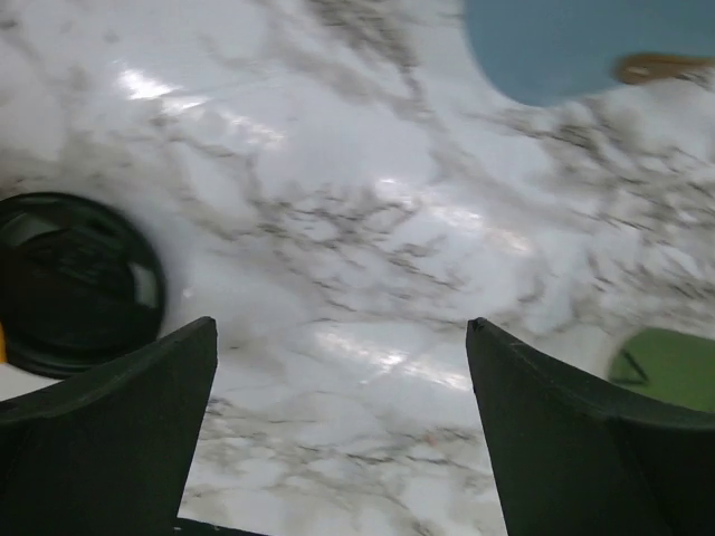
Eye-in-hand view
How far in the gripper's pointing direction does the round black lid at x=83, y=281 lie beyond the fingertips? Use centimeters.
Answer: Only counting the approach direction, the round black lid at x=83, y=281 is forward of the fingertip plane by 5.0 cm.
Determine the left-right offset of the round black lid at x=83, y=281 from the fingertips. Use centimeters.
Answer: The lateral offset of the round black lid at x=83, y=281 from the gripper fingertips is 12.7 cm to the left.
